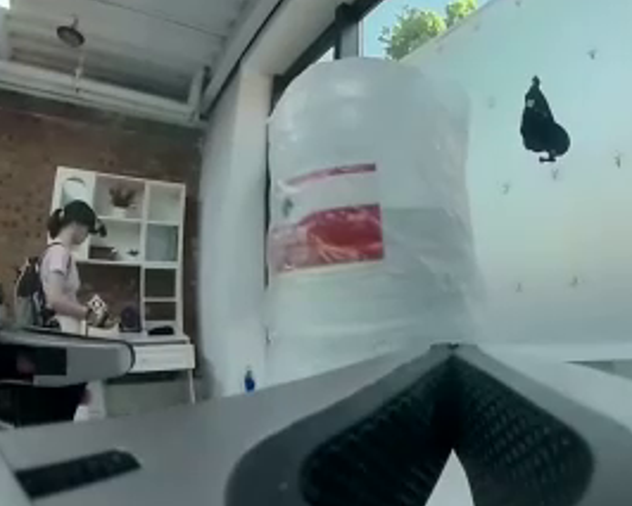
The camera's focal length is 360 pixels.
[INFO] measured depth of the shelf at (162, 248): 340 cm
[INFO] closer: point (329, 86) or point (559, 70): point (329, 86)
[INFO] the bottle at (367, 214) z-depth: 36 cm
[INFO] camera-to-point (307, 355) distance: 39 cm
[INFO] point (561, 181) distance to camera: 82 cm
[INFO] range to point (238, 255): 260 cm
